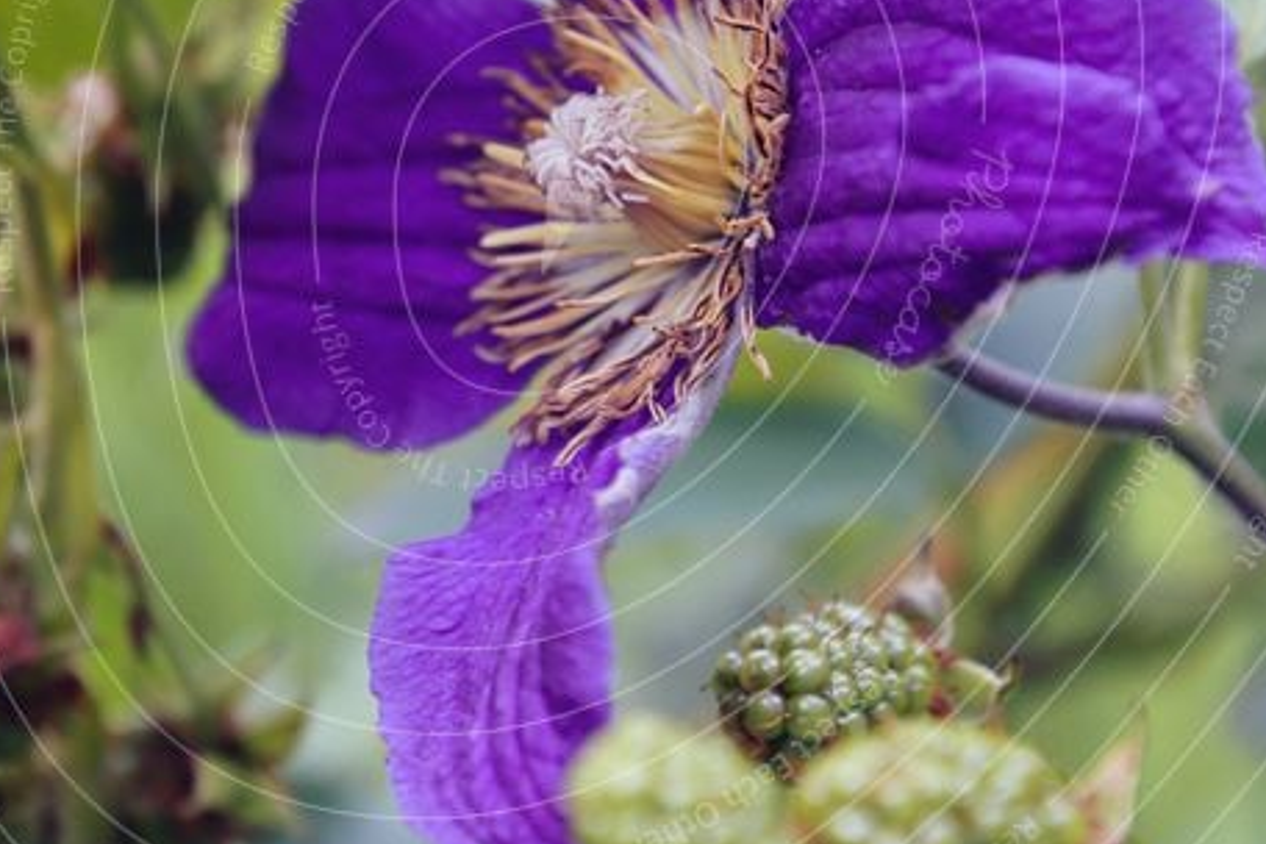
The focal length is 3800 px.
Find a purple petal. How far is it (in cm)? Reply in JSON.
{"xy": [1000, 112], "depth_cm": 20.3}
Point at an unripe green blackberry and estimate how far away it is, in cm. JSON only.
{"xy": [945, 828], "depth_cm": 19.0}
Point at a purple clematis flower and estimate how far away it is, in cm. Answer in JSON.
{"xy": [701, 129], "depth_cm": 23.4}
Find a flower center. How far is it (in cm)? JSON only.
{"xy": [634, 187], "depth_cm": 23.4}
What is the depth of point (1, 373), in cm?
25.0
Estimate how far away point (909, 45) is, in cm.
20.9
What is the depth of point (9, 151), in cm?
24.5
